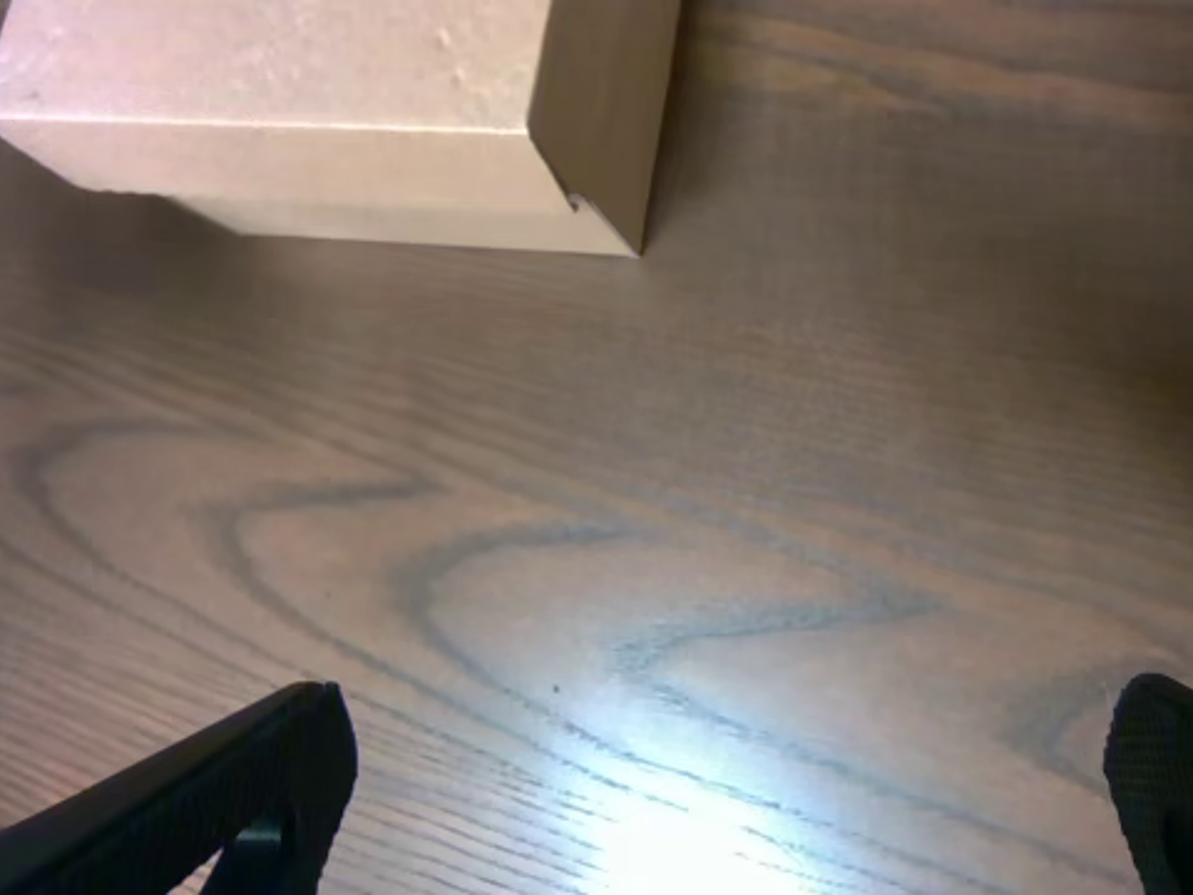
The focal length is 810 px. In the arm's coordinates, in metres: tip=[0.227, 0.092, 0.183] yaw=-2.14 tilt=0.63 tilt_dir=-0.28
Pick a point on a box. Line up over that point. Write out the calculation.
Box: at (443, 123)
Where the gripper would land: (838, 638)
Offset right in the picture ~ -0.098 m
Offset up in the picture ~ 0.144 m
Picture right, in the arm's axes = (cos(yaw), sin(yaw)) = (cos(-2.14), sin(-2.14)) = (-0.539, -0.842)
Picture up, in the arm's axes = (-sin(yaw), cos(yaw)) = (0.842, -0.539)
Move = offset right * picture right + offset up * picture up = -0.098 * (-0.539, -0.842) + 0.144 * (0.842, -0.539) = (0.174, 0.005) m
New position = tip + move = (0.227, 0.092) + (0.174, 0.005) = (0.401, 0.097) m
Distance to move = sqrt(0.174**2 + 0.005**2) = 0.174 m
Already lined up (within 0.02 m)? 0.174 >= 0.02, so no
